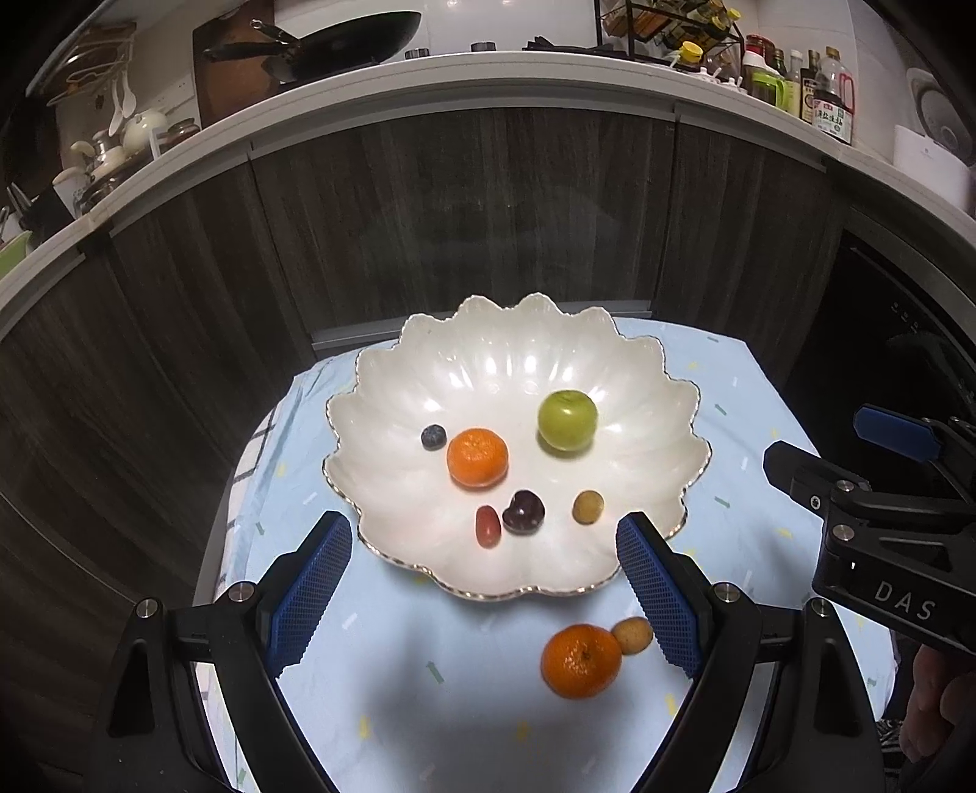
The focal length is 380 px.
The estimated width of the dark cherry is 1 inch.
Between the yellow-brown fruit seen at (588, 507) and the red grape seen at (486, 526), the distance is 3 inches.
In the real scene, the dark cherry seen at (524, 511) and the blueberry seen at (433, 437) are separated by 4 inches, point to point.
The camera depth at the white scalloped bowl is 12 inches.
